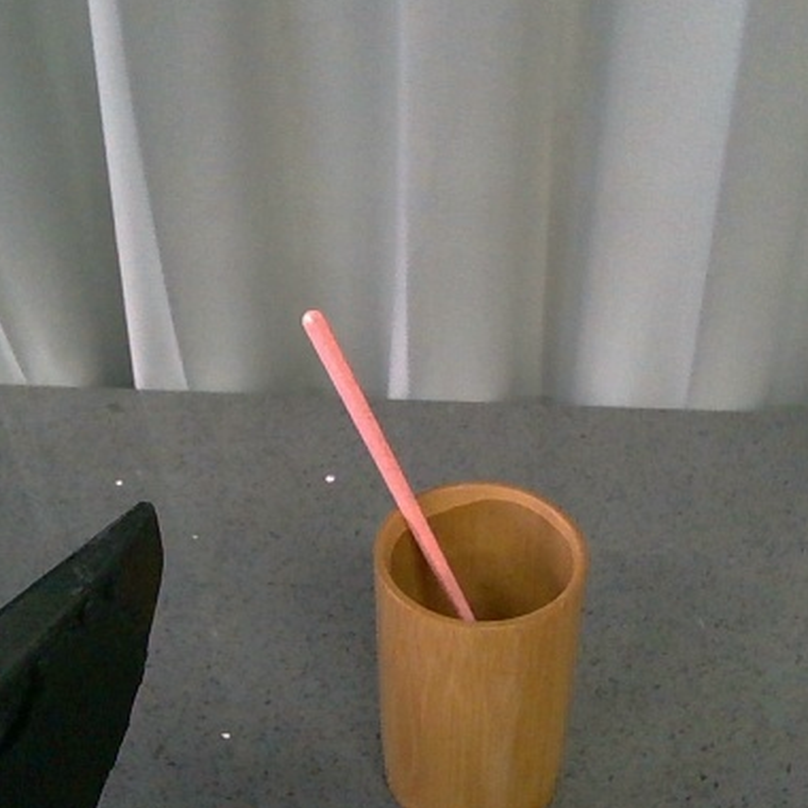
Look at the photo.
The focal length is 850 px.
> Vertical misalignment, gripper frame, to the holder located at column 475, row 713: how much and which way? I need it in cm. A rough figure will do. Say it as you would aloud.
Down by twenty-one centimetres.
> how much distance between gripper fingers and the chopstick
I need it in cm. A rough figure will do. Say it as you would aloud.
Twenty-three centimetres.
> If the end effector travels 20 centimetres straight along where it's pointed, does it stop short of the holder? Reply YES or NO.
NO.
